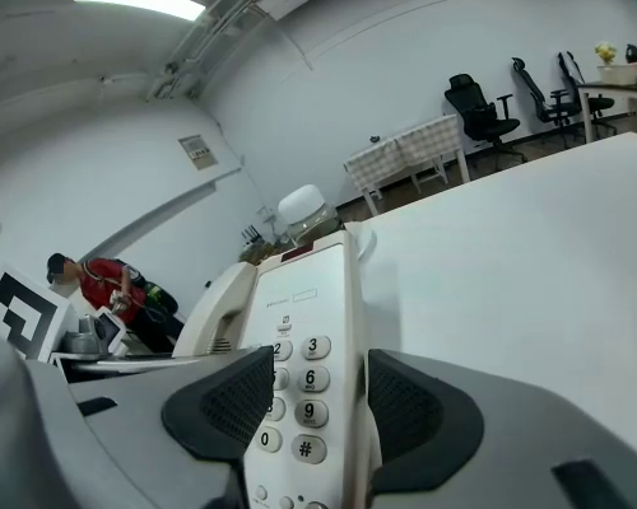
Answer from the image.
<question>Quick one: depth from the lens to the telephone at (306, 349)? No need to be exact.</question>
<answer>~0.1 m</answer>
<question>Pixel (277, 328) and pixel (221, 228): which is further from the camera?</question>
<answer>pixel (221, 228)</answer>
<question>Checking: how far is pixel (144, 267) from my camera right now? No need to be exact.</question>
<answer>~1.5 m</answer>
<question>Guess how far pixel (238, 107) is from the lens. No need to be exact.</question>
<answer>~2.3 m</answer>
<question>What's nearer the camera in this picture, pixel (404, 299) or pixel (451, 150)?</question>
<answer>pixel (404, 299)</answer>
